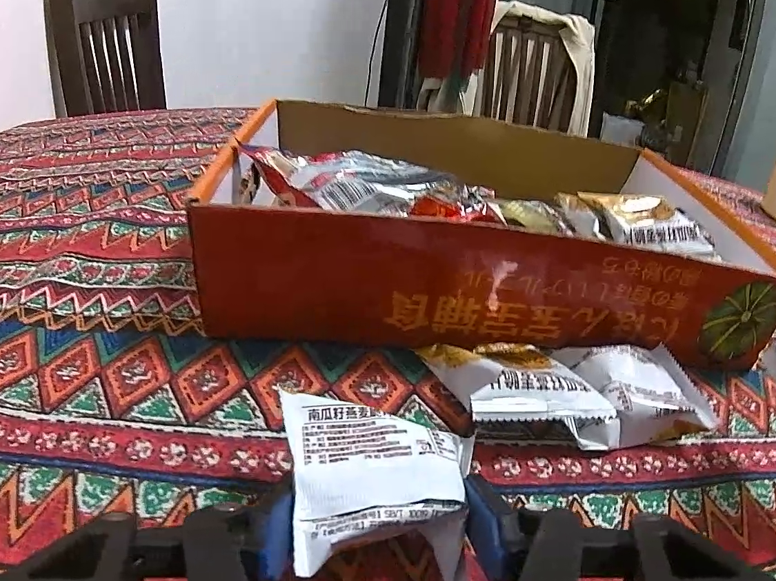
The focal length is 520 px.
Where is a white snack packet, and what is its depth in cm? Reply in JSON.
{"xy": [372, 457], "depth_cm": 14.1}
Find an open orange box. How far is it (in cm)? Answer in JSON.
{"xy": [462, 292], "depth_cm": 22.2}
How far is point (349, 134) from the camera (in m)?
0.384
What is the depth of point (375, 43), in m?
1.639
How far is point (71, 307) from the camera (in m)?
0.247
